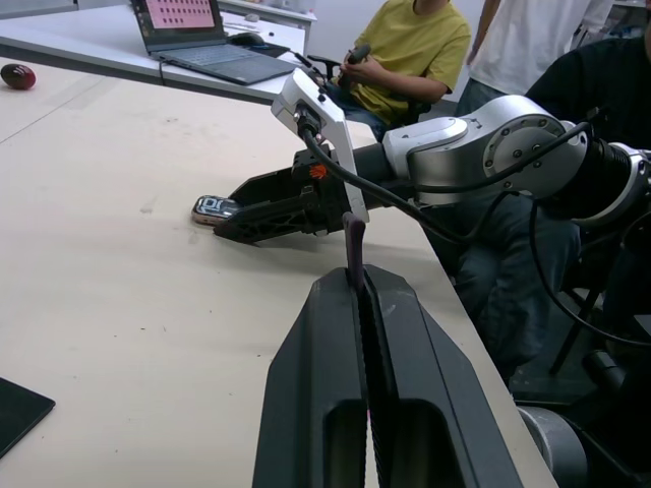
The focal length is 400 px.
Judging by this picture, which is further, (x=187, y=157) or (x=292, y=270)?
(x=187, y=157)

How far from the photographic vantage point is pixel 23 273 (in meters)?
0.24

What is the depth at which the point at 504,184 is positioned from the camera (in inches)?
11.04

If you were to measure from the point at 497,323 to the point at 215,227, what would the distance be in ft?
2.48

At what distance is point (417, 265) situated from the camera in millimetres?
336

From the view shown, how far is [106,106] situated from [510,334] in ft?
2.81

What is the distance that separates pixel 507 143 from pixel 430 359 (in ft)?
0.79

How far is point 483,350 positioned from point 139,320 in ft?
0.71

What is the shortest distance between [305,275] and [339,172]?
0.09 metres

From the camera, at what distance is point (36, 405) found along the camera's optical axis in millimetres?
173

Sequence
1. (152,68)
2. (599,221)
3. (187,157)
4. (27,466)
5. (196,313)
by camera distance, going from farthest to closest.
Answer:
(152,68) > (187,157) > (599,221) > (196,313) > (27,466)

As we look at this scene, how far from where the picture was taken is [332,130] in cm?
26.2

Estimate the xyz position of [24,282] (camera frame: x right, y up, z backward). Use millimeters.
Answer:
(-176, -22, -232)

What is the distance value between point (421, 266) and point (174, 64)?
72.9 cm

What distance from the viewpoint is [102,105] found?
486mm

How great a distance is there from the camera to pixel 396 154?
280 millimetres

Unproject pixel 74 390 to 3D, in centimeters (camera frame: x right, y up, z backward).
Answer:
(-11.6, -6.8, -18.4)

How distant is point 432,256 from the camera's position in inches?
14.01

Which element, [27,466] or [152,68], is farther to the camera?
[152,68]

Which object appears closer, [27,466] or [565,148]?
[27,466]

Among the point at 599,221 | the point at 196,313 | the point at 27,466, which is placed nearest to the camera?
the point at 27,466

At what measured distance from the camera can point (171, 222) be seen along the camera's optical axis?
312mm

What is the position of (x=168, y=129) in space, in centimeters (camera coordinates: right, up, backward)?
(-18.4, 13.5, -46.6)
